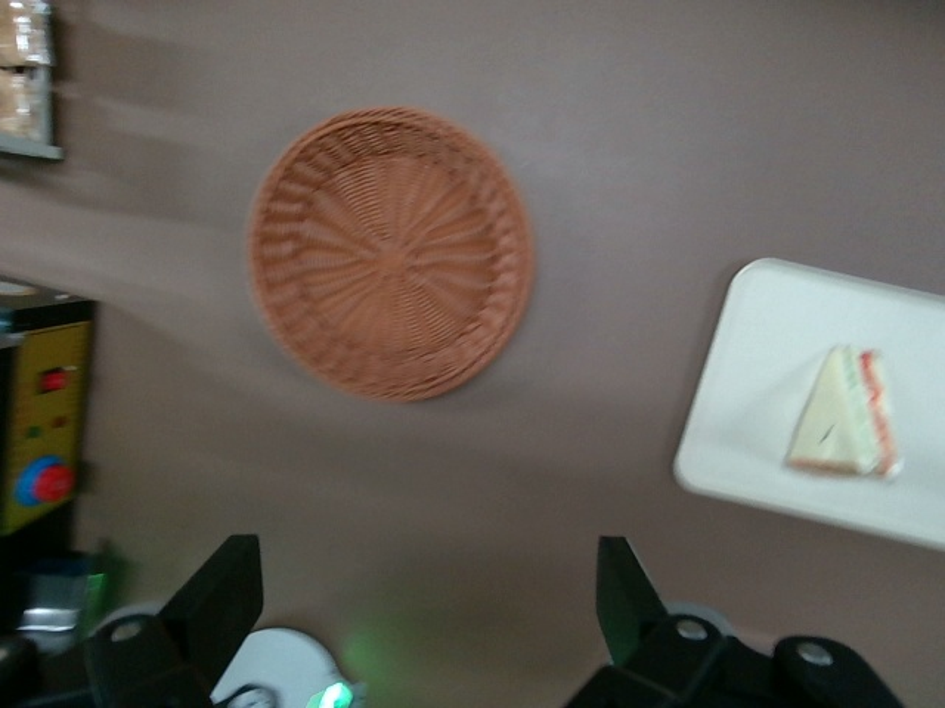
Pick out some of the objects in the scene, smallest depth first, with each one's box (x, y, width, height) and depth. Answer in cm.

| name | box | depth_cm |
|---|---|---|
| yellow control box | [0, 276, 94, 259] | 58.9 |
| white rectangular tray | [675, 260, 270, 289] | 61.4 |
| brown wicker basket | [250, 108, 283, 293] | 61.8 |

